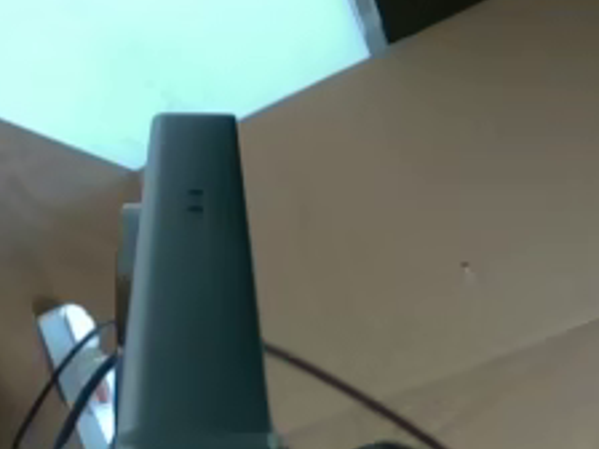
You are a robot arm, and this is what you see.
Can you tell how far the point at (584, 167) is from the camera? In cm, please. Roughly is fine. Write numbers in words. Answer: One hundred five centimetres.
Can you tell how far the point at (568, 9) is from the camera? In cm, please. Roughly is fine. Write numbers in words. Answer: One hundred seven centimetres.
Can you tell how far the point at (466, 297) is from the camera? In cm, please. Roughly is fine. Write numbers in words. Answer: One hundred seven centimetres.
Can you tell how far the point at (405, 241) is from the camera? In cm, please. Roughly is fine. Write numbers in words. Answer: One hundred nine centimetres.
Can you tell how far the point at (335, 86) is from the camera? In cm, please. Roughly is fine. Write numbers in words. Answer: One hundred twelve centimetres.
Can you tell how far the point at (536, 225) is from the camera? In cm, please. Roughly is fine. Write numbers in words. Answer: One hundred six centimetres.
